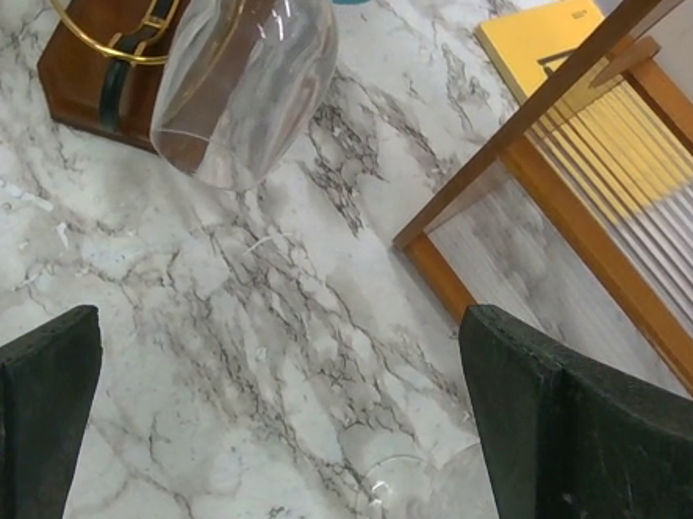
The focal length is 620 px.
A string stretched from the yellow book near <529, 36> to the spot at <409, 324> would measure 31.4 centimetres.
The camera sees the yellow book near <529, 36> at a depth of 58.3 centimetres.
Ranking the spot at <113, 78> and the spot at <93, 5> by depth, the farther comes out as the spot at <93, 5>.
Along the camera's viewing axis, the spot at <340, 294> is 44.9 centimetres out.
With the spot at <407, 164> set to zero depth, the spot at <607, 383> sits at -41.0 centimetres.
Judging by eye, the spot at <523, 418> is 11.3 centimetres from the camera.
